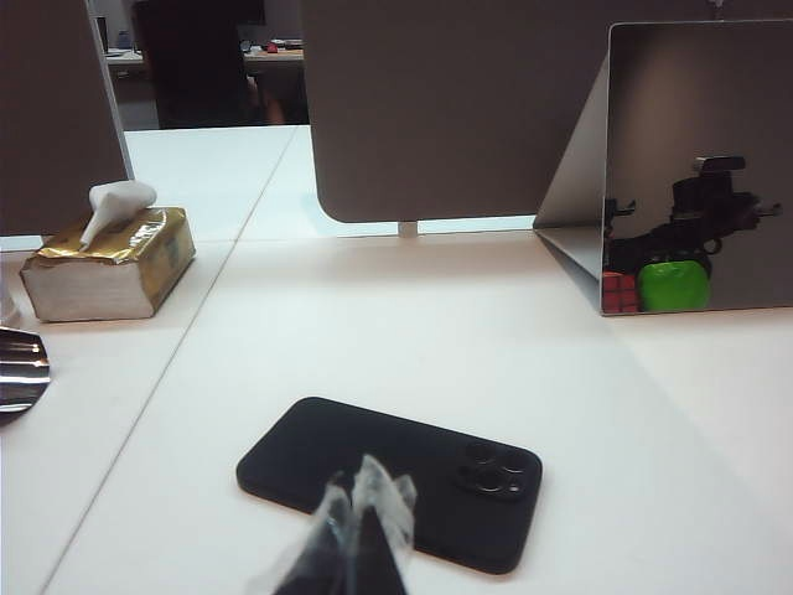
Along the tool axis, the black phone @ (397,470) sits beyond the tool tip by 0.163 m.
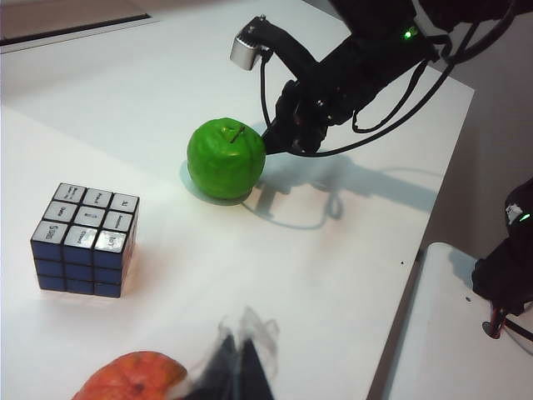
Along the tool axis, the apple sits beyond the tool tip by 0.266 m.
